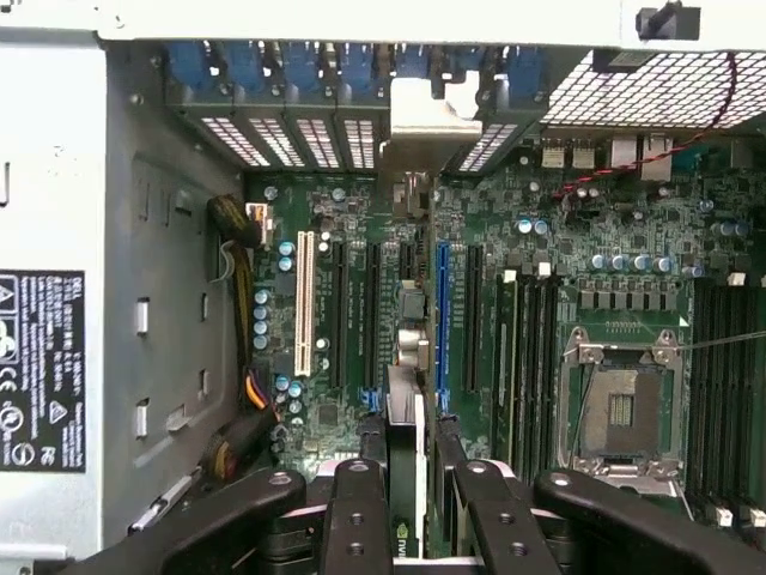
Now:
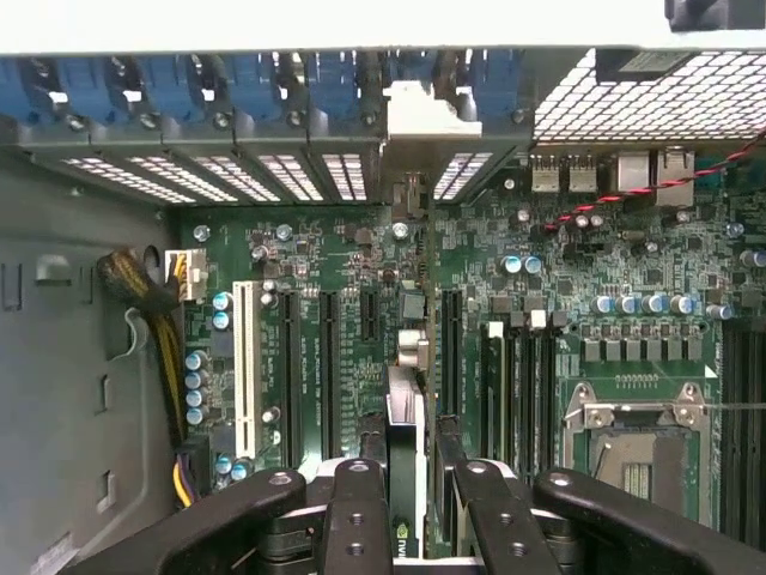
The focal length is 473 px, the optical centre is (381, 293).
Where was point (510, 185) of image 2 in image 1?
[524, 161]
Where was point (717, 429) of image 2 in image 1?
[688, 369]
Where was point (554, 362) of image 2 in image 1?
[556, 308]
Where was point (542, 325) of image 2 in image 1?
[548, 274]
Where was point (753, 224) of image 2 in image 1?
[721, 202]
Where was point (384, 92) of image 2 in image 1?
[444, 76]
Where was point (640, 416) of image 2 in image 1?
[625, 355]
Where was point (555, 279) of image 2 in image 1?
[559, 241]
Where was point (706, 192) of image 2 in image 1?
[684, 174]
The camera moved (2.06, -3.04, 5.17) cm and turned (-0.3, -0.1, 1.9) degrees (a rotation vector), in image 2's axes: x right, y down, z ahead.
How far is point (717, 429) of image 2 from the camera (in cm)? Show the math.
In image 1: (688, 369)
Lens distortion: small
Without the rotation = (688, 369) rotated by (0.3, 0.1, -1.9) degrees = (691, 356)
Disparity in y = 356 - 429 = -73 px
Pixels from centre = 356 - 293 = 63 px
Depth = (focal length * move down - pixels from centre * move ahead) / disparity = (473 * (-3.04) - 63 * 5.17) / (-73) = (-1437.92 - 325.71) / (-73) = -1763.63 / (-73) = 24.2 cm
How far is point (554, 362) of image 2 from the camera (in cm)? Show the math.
In image 1: (556, 308)
Lens distortion: small
Without the rotation = (556, 308) rotated by (0.3, 0.1, -1.9) degrees = (557, 300)
Disparity in y = 300 - 362 = -62 px
Pixels from centre = 300 - 293 = 7 px
Depth = (focal length * move down - pixels from centre * move ahead) / disparity = (473 * (-3.04) - 7 * 5.17) / (-62) = (-1437.92 - 36.19) / (-62) = -1474.11 / (-62) = 23.8 cm
